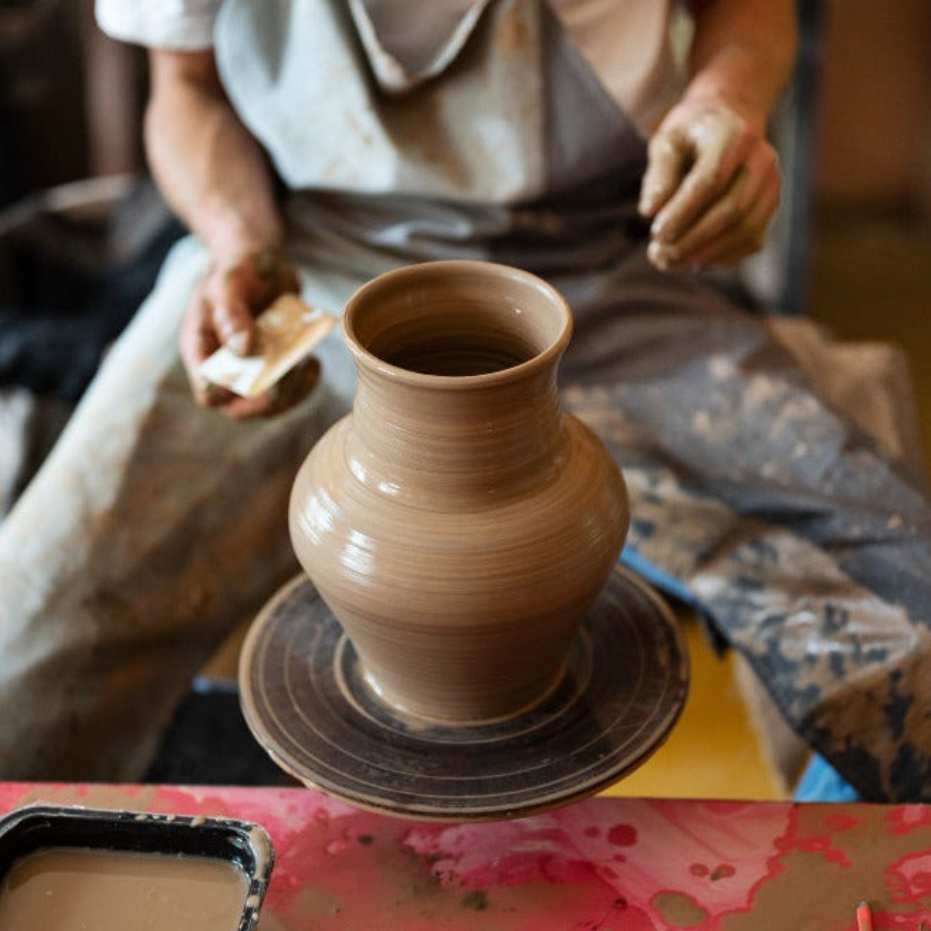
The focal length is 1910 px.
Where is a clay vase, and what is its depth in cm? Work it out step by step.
Position in the image: (460, 496)
Edges: (456, 261), (464, 721)
Apparent size = sqrt((464 - 456)^2 + (721 - 261)^2) = 460 px
Physical size: about 24.0 cm
Depth = focal length * physical size / apparent size = 1910 * 24.0 / 460 = 99.7 cm
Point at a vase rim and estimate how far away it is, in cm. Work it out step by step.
Position in the image: (457, 270)
Edges: (341, 324), (571, 321)
Apparent size = sqrt((571 - 341)^2 + (324 - 321)^2) = 230 px
Physical size: about 12.0 cm
Depth = focal length * physical size / apparent size = 1910 * 12.0 / 230 = 99.7 cm
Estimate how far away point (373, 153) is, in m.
1.287
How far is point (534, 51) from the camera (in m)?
1.260
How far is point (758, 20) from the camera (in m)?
1.311
